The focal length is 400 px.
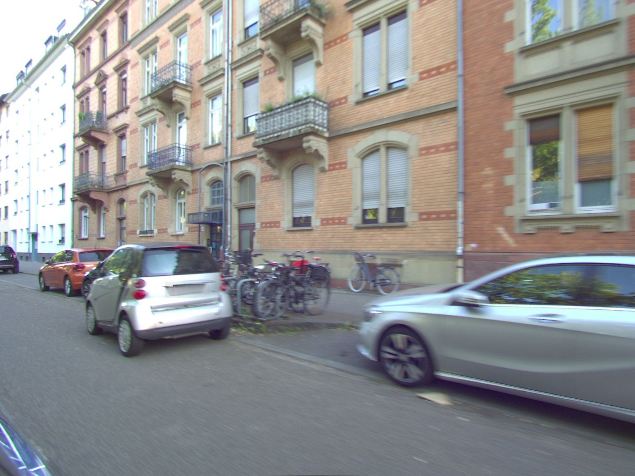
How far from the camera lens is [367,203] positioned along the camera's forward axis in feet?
38.2

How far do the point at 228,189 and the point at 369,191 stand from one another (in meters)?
6.58

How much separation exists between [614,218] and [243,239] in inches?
466

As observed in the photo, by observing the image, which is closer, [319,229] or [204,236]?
[319,229]

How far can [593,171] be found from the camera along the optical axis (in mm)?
7933

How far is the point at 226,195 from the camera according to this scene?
15939 millimetres

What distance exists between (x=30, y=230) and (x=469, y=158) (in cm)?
3957

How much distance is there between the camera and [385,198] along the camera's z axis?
11.1 m

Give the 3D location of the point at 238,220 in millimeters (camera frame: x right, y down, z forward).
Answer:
(-3145, -668, 15769)

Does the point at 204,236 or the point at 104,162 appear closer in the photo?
the point at 204,236

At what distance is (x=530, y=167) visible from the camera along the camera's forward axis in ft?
28.7

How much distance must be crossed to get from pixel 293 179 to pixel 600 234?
891cm

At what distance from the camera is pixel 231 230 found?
15.8 m

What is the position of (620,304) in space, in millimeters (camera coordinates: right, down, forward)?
(2261, 482, 2953)

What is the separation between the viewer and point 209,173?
55.4 ft

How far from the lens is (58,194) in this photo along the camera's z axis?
101 feet

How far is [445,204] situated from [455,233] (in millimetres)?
747

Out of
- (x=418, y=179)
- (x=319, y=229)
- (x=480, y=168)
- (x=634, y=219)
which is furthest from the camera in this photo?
(x=319, y=229)

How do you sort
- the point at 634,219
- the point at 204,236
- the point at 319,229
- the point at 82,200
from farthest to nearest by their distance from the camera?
the point at 82,200 → the point at 204,236 → the point at 319,229 → the point at 634,219

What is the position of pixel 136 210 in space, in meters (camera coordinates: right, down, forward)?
(-9.83, -1.47, 21.55)

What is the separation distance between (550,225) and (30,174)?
138 feet

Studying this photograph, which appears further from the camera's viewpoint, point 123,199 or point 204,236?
point 123,199

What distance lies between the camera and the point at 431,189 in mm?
10057
